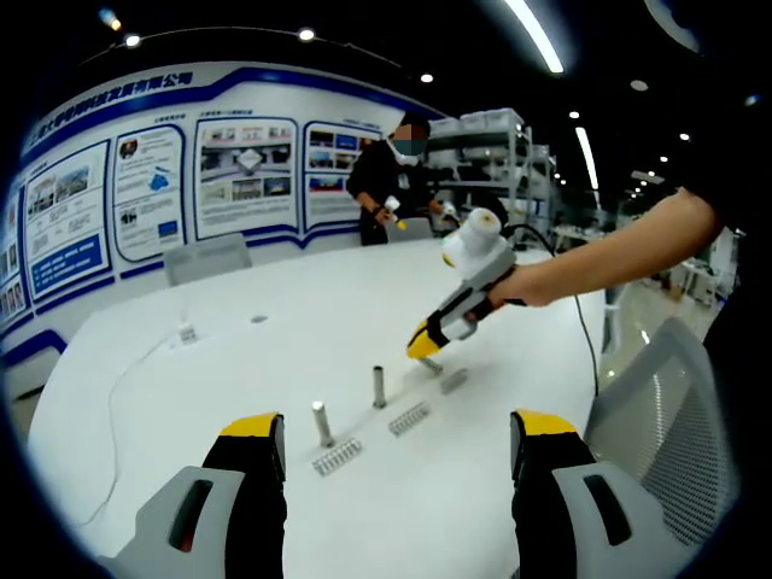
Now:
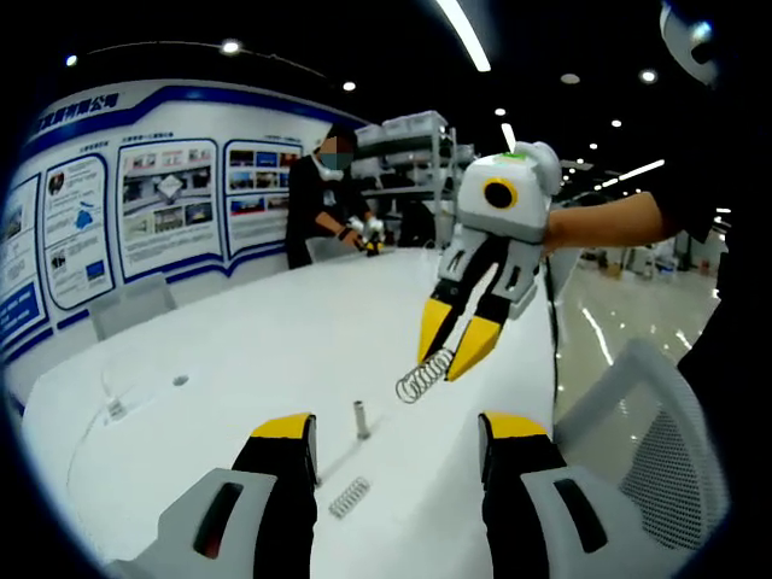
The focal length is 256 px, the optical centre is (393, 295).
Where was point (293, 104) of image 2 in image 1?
[372, 92]
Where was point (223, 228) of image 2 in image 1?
[301, 203]
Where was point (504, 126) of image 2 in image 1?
[578, 129]
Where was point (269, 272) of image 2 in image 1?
[343, 246]
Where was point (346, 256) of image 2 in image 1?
[419, 240]
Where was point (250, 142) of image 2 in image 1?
[330, 125]
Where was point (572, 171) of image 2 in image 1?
[643, 184]
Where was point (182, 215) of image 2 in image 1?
[261, 186]
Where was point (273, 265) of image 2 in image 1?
[347, 242]
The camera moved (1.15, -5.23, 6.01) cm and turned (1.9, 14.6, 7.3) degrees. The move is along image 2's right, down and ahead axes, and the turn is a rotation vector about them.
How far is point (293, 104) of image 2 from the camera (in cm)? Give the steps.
Match in image 1: (372, 92)
Lens distortion: too large to triangulate
Estimated depth ≈ 207.7 cm
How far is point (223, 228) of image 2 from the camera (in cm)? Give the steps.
Match in image 1: (301, 203)
Lens distortion: too large to triangulate
Estimated depth ≈ 182.7 cm
